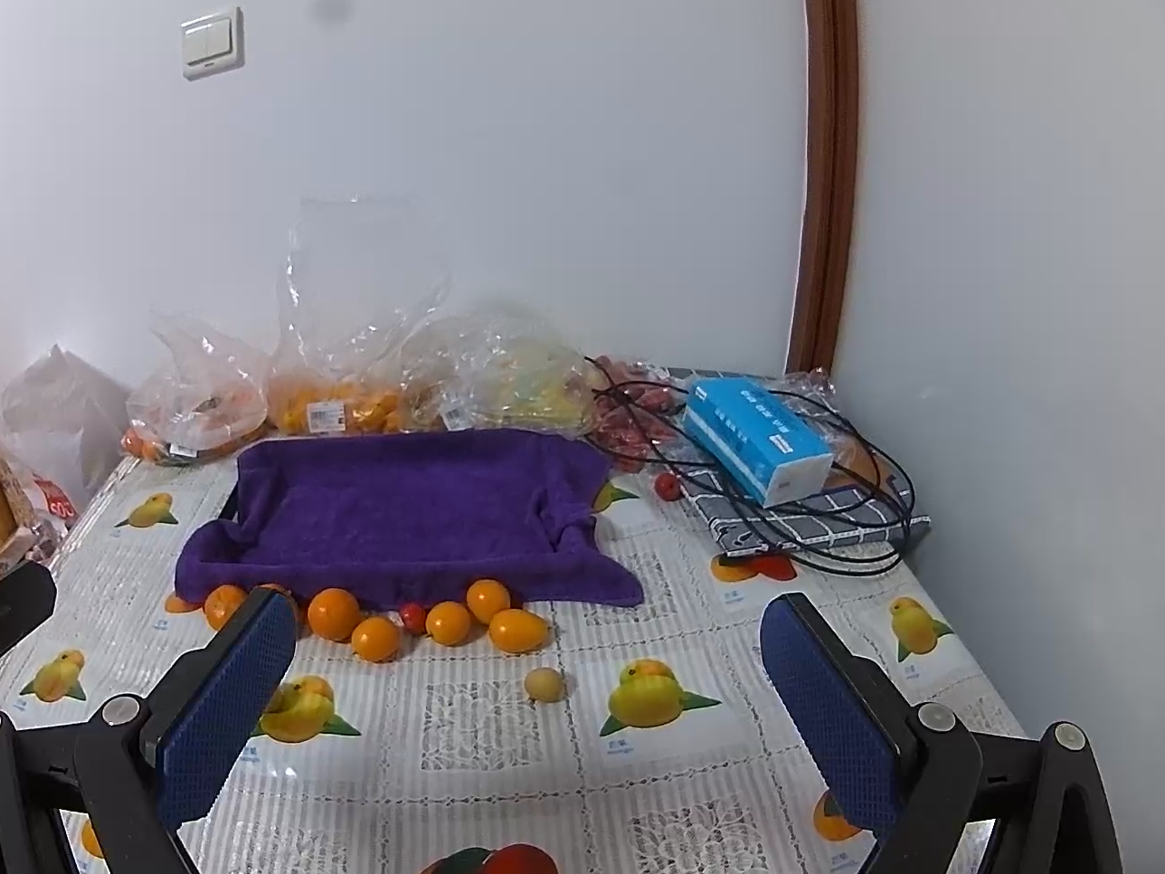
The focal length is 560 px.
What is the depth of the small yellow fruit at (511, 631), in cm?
39.9
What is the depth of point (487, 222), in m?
0.654
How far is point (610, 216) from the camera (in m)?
0.661
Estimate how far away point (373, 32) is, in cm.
51.6
